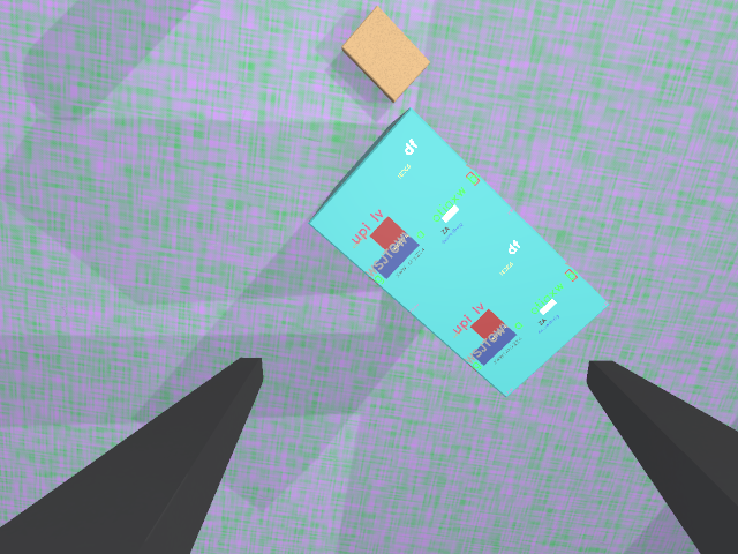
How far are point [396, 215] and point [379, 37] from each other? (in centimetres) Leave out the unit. 20
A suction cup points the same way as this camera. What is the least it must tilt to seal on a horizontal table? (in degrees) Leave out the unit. 16
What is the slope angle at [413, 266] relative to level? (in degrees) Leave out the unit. 0
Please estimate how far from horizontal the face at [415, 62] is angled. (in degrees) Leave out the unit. 0
